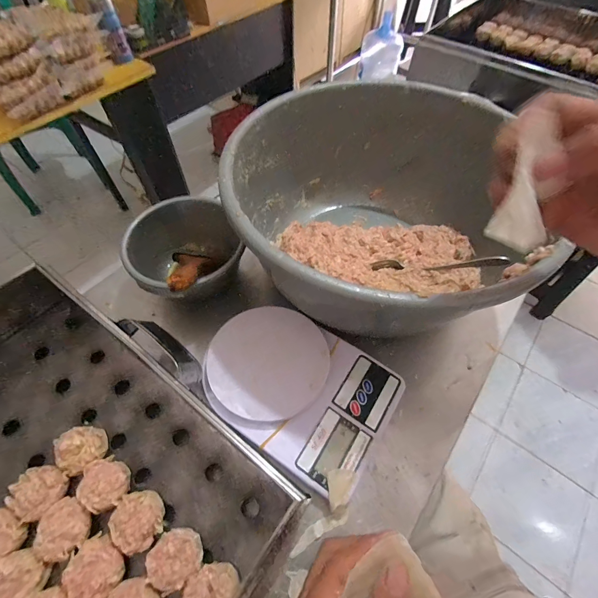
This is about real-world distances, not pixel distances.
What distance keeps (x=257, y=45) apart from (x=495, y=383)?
1.631m

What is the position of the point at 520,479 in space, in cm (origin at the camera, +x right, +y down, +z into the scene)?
(73.5, 60.1, 106.1)

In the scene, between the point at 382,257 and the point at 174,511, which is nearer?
the point at 174,511

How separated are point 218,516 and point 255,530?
0.121 ft

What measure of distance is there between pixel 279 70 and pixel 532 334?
157.2cm

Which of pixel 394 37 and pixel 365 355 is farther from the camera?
pixel 394 37

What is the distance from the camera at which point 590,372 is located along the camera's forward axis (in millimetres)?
1193

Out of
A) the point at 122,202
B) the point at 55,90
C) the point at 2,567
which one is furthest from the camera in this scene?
the point at 122,202

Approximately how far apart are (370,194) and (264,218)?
7.88 inches

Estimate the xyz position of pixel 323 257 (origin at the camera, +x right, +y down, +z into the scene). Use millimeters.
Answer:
(32, -54, 419)

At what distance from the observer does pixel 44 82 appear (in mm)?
803

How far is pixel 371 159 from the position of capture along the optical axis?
20.65 inches

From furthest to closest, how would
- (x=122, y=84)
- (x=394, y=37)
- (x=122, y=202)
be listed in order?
1. (x=394, y=37)
2. (x=122, y=202)
3. (x=122, y=84)

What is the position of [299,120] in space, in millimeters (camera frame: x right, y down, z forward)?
(0, -256, 457)

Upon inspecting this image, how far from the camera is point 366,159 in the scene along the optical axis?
52.6 centimetres

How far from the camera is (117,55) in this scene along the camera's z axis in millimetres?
946

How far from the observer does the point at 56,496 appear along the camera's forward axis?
0.956 feet

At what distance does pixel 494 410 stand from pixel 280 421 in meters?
1.114

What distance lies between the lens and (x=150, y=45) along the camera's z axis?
3.472 ft

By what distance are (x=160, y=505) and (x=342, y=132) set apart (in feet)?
1.746

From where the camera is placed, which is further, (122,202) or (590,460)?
(122,202)

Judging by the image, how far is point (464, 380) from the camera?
0.386 m

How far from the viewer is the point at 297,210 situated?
524 mm
